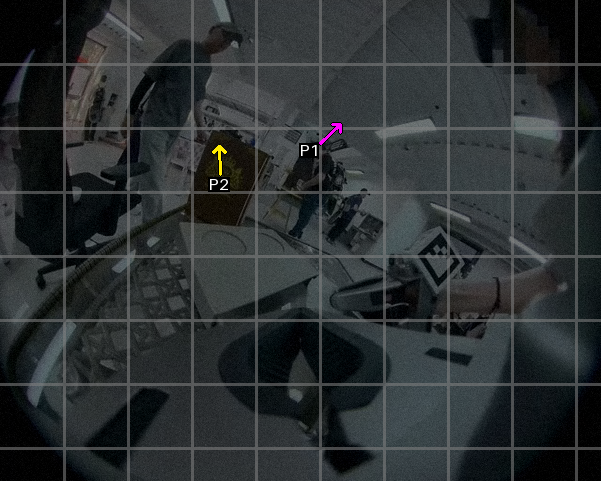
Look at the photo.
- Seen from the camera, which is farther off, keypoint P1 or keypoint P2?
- keypoint P1
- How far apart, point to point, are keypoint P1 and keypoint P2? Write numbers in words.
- four hundred three centimetres
